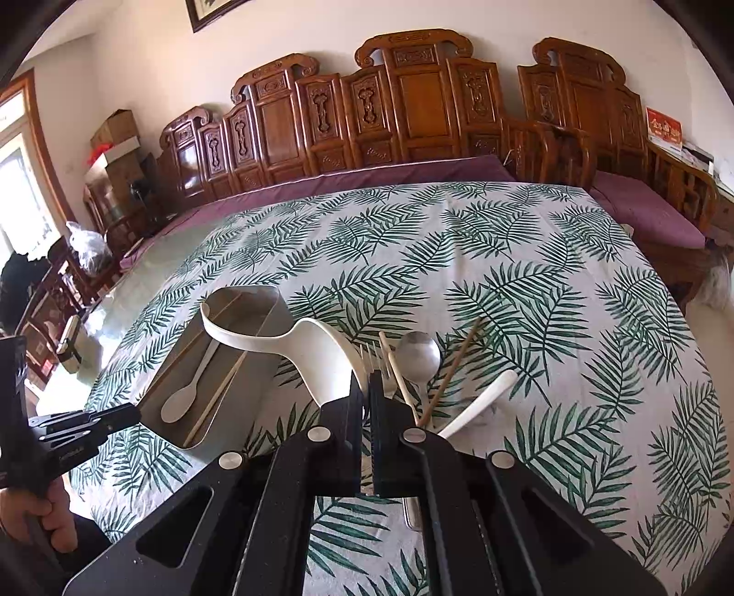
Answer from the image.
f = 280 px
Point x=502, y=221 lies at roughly 16.7 inches from the camera.
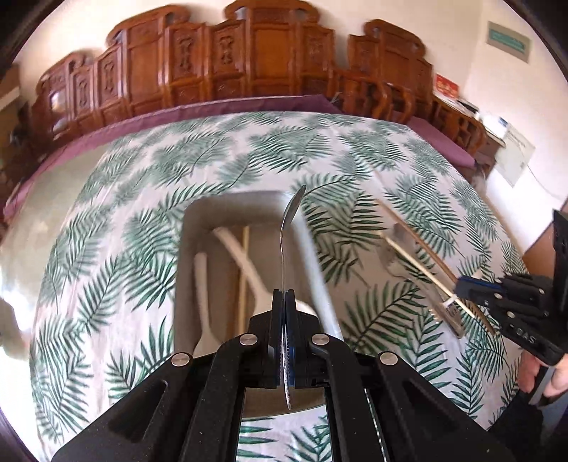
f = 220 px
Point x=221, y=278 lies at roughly 8.8 inches from the camera.
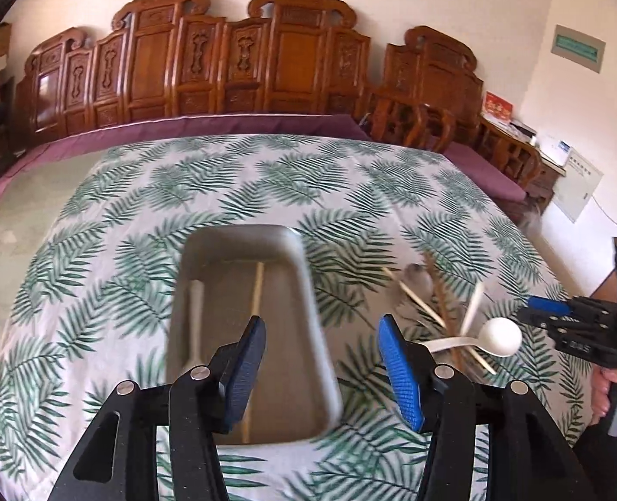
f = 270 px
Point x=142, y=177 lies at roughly 16.6 inches from the camera.
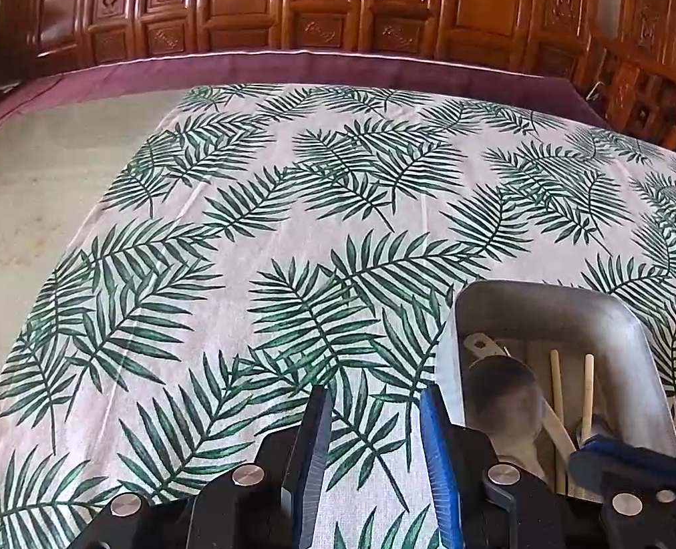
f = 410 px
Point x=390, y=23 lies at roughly 39.6 inches from the camera.
